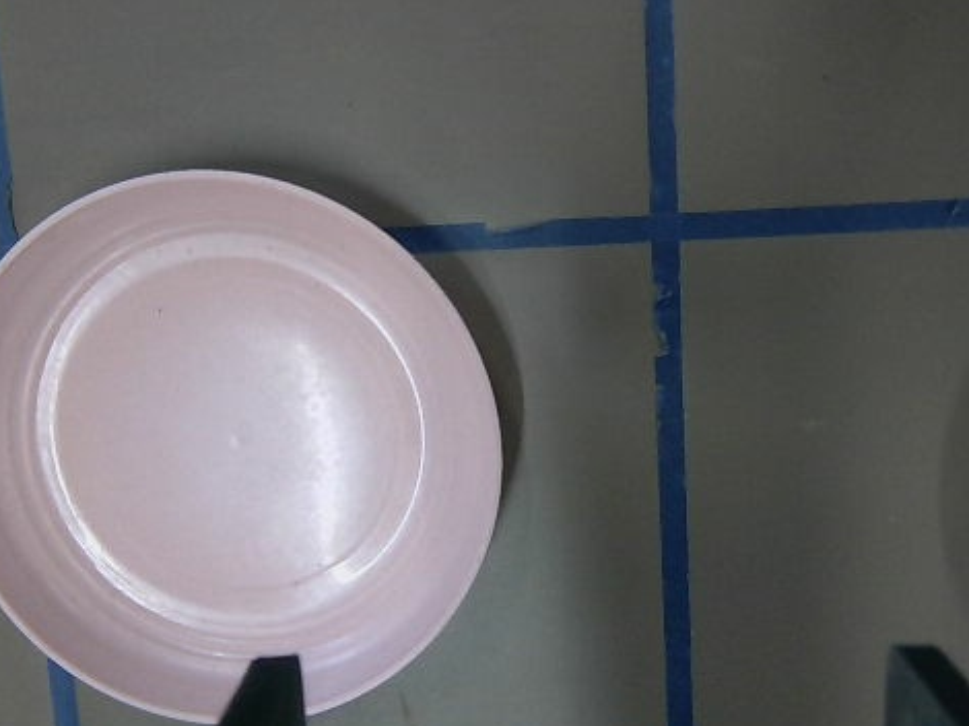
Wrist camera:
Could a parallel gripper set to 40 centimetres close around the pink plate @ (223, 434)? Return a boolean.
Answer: True
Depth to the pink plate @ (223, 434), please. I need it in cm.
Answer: 36.2 centimetres.
